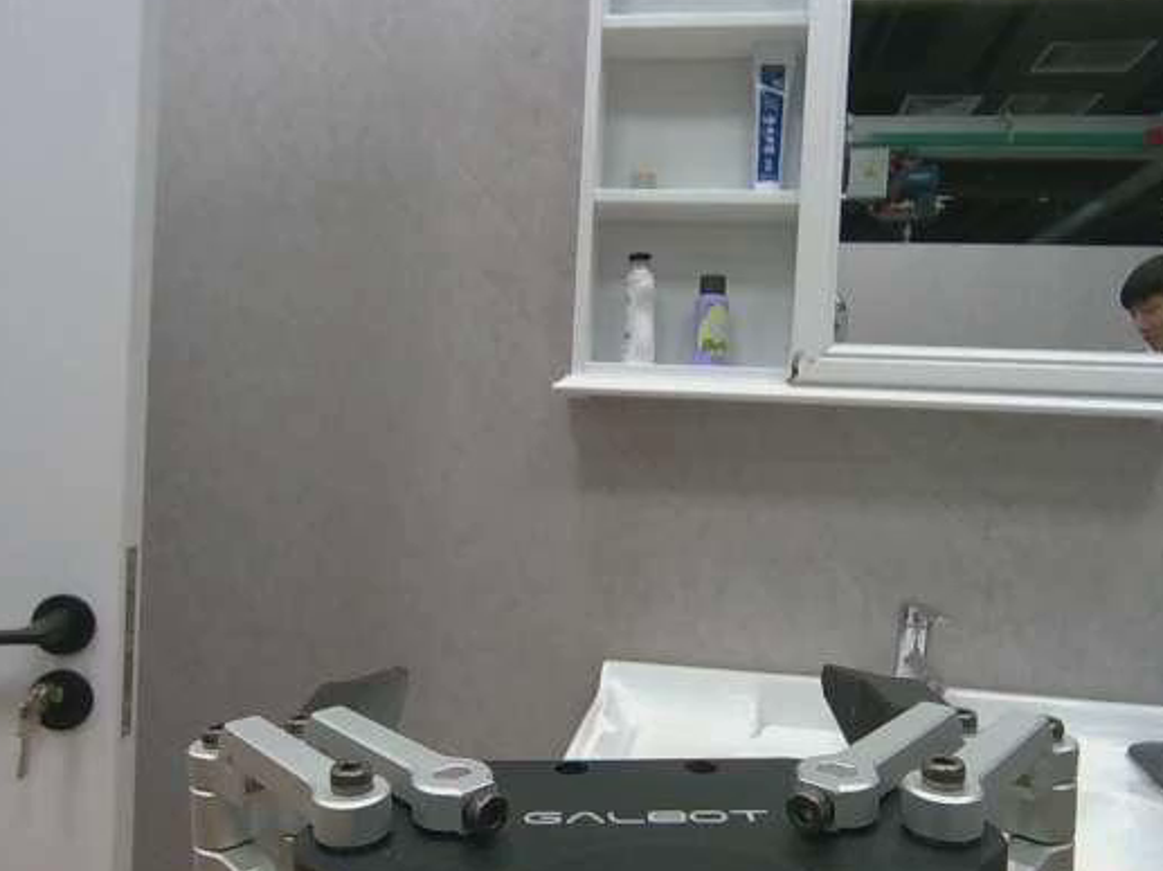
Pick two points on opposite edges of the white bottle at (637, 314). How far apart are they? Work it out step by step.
Actual size ≈ 14.4 cm
Edges: (637, 253), (637, 363)
Size in the image = 363 − 253 = 110 px
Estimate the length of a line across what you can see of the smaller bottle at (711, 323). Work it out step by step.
Actual size ≈ 11.3 cm
Edges: (711, 275), (711, 363)
Size in the image = 363 − 275 = 88 px
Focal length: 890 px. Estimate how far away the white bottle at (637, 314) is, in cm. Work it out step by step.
Distance = focal length × actual size ÷ size in the image = 890 × 14.4 ÷ 110 = 116.5 cm
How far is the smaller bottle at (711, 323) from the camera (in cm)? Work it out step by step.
Distance = focal length × actual size ÷ size in the image = 890 × 11.3 ÷ 88 = 114.3 cm
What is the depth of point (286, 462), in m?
1.309
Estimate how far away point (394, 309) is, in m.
1.272
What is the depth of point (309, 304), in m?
1.294
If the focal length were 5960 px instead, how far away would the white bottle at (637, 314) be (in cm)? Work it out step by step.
Distance = focal length × actual size ÷ size in the image = 5960 × 14.4 ÷ 110 = 780.2 cm
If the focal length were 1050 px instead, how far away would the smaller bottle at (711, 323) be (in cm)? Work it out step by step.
Distance = focal length × actual size ÷ size in the image = 1050 × 11.3 ÷ 88 = 134.8 cm
